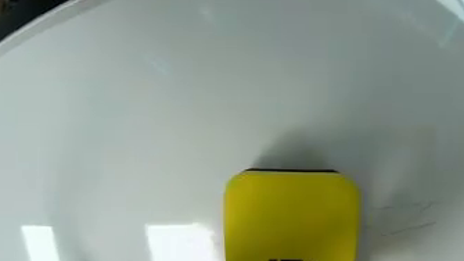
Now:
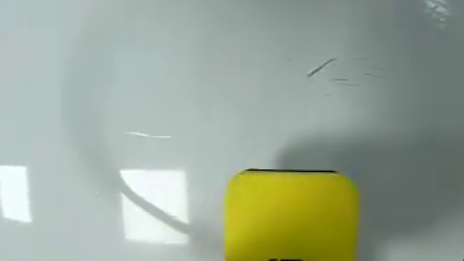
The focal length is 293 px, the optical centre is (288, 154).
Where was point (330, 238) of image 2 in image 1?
moved
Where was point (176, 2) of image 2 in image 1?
out of view
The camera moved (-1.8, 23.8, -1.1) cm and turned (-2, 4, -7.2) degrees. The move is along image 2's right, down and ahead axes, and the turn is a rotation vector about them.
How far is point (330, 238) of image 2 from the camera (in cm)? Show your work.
In image 1: it moved, so can't triangulate
Estimated depth ≈ 10.1 cm
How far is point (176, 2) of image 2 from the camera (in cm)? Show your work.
In image 1: out of view, so can't triangulate
Estimated depth ≈ 15.5 cm
